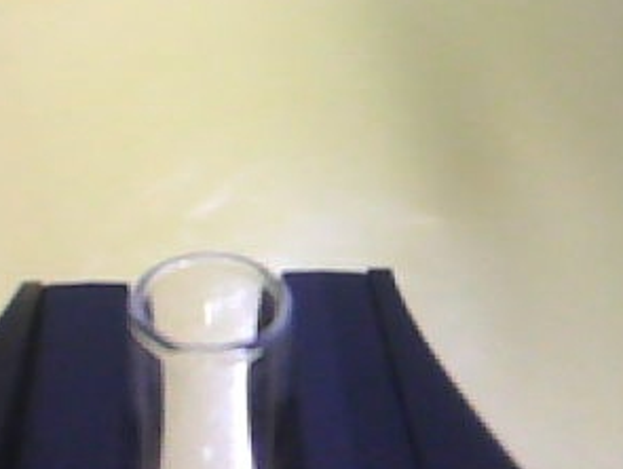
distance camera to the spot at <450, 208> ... 12 in
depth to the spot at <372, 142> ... 12 in
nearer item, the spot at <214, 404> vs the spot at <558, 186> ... The spot at <214, 404>
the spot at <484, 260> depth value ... 12 in
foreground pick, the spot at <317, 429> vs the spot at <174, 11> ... The spot at <317, 429>
